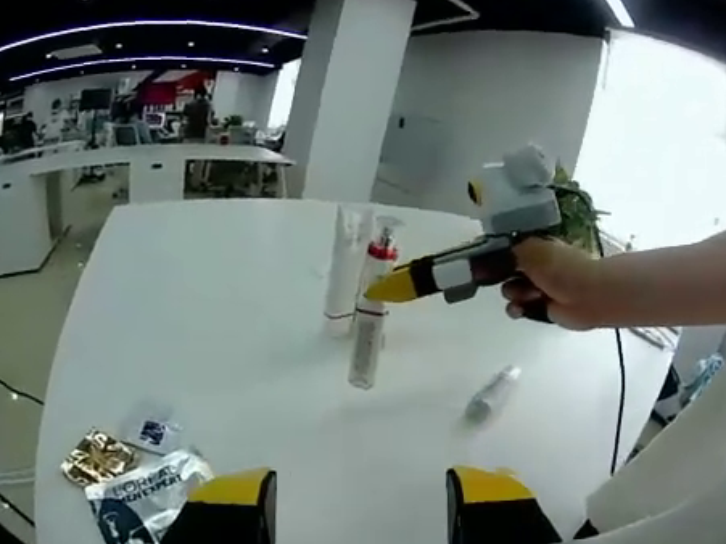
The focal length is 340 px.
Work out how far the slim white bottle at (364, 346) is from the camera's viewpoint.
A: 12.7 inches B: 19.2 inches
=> A
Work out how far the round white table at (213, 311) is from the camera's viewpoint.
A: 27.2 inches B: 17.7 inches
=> B
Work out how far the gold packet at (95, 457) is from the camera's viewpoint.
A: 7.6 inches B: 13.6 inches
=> A
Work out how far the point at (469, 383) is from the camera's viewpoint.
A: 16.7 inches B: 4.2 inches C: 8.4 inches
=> A
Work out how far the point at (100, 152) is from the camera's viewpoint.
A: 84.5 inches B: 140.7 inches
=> A
